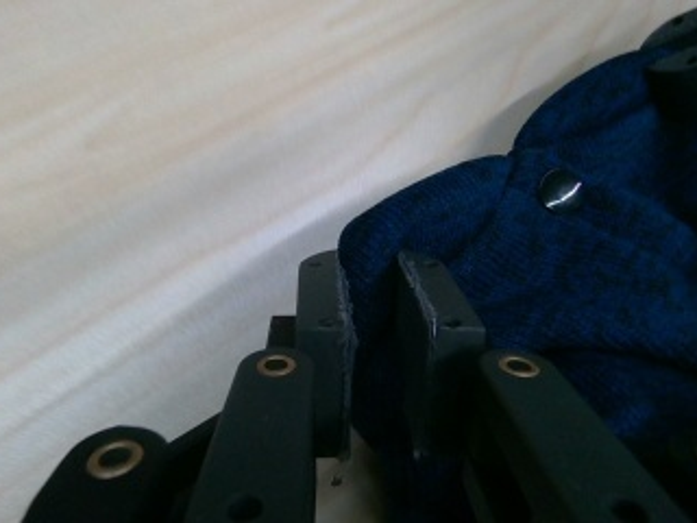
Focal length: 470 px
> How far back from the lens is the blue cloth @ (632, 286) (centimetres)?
About 10.3 cm.
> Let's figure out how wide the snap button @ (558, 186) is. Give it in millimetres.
About 11 mm.
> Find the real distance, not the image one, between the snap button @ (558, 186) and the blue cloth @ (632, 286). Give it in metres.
About 0.032 m.
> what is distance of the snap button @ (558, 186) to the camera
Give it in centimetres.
About 12.1 cm.
